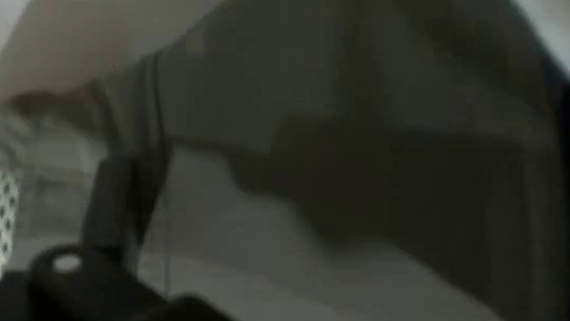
- Which lies at a shorter distance from the camera: point (140, 33) or point (184, 310)?
- point (184, 310)
- camera to point (557, 277) distance pls
- about 14.5 cm
- Which object lies further away from the lens, point (495, 84) or point (111, 50)?
- point (111, 50)
- what depth is point (346, 71) at
- about 16.0 cm
- How far away from the viewer does point (147, 148) sit?
- about 17.7 cm
